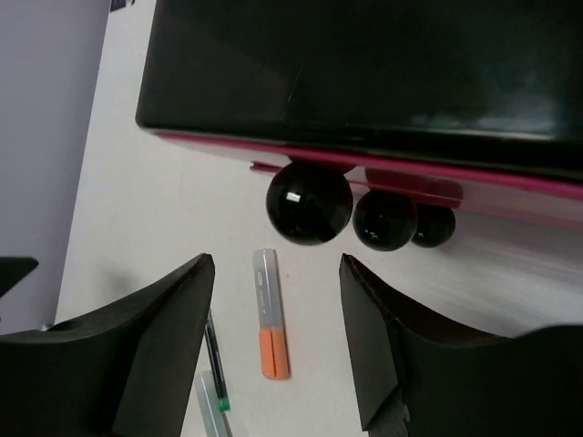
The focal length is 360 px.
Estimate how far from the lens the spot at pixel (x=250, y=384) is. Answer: 35.0cm
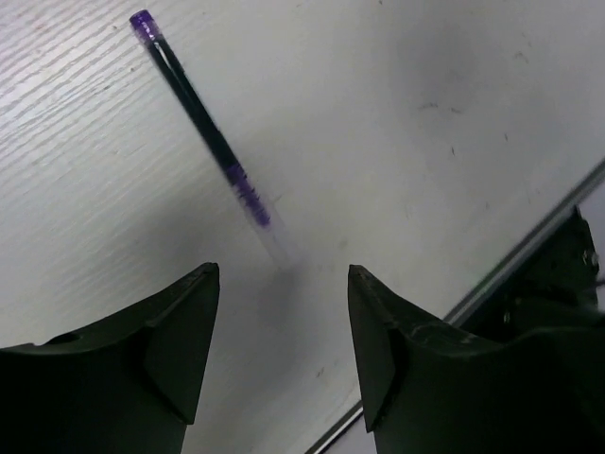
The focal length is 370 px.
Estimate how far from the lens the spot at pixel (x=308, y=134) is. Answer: 20.4cm
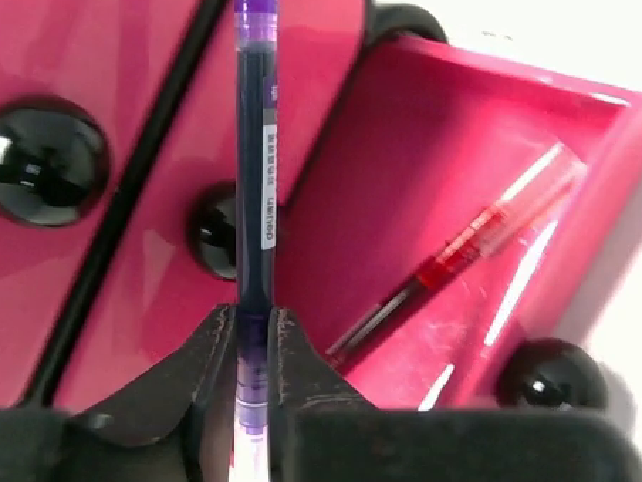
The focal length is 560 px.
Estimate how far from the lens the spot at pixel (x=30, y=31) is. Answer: 12.3cm
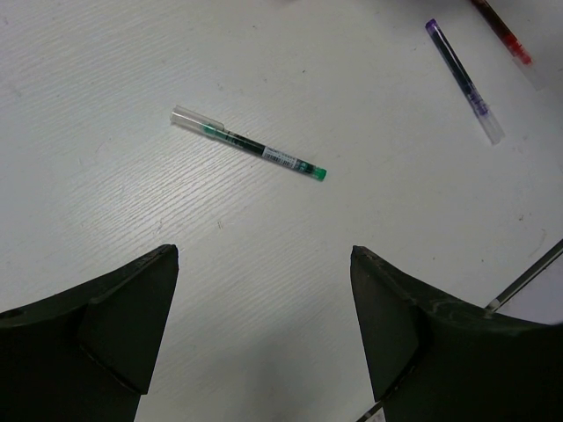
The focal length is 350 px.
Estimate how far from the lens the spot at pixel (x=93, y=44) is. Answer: 29.0cm
